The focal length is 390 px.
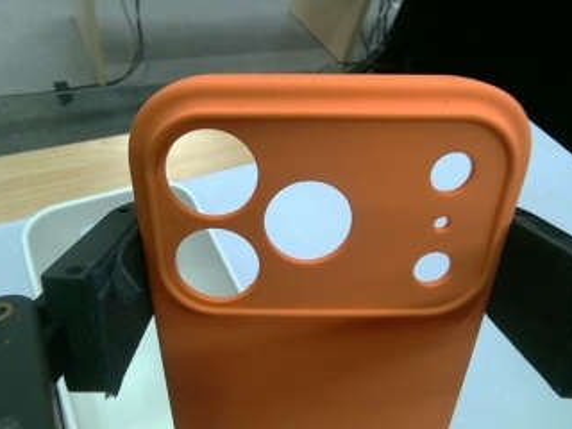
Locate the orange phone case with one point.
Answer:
[324,295]

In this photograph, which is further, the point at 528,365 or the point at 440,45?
the point at 440,45

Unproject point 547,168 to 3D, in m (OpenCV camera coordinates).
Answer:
(0.352, -0.062, 0.531)

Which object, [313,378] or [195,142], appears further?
[195,142]

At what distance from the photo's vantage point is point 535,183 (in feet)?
1.658

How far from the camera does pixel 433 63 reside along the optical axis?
1437 mm

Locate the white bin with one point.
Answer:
[50, 229]

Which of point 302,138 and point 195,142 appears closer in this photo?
point 302,138

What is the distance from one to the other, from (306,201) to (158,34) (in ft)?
5.771

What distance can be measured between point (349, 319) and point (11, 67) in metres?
1.746

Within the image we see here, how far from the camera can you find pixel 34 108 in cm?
129.1

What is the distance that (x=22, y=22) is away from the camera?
61.40 inches

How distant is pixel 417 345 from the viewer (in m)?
0.082

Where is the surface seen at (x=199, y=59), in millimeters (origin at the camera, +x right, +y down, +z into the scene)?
(-400, -711, 1766)

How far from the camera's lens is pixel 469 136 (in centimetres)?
6.7

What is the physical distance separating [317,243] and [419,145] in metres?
0.305

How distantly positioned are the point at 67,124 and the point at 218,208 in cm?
117.1

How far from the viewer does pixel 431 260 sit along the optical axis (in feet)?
1.269

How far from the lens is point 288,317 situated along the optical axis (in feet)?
0.252
